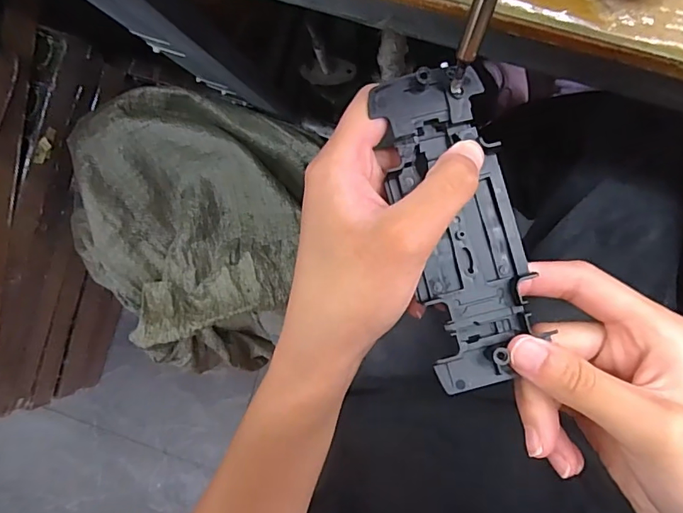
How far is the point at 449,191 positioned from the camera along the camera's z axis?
0.172 meters

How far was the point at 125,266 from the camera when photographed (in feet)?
2.291

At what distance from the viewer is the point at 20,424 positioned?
1114mm

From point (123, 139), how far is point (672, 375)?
679 millimetres

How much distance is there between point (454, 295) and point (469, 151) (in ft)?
0.186

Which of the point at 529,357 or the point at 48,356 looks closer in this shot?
the point at 529,357

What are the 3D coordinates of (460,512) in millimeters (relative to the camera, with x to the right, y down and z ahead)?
(75, 162, 307)

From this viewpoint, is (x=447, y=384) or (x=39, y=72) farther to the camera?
(x=39, y=72)

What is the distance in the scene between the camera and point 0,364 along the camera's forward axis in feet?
2.602

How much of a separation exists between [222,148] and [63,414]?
80.5 cm

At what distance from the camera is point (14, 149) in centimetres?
69.7

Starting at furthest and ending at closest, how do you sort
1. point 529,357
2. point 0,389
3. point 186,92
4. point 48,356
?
point 48,356 > point 0,389 > point 186,92 > point 529,357

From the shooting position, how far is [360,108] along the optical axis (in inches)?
7.69

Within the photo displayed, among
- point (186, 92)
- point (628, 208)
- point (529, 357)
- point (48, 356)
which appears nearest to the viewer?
point (529, 357)

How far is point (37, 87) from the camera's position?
722 mm

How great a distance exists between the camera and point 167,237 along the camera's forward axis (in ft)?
2.424

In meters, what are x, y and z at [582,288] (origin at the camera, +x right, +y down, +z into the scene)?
(0.096, 0.013, 0.194)

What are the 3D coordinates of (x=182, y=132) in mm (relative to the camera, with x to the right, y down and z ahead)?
(-224, -175, 676)

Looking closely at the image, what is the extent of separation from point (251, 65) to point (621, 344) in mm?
678

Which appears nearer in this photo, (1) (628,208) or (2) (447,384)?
(2) (447,384)

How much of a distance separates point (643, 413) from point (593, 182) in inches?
14.17

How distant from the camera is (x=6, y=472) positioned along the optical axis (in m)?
1.147
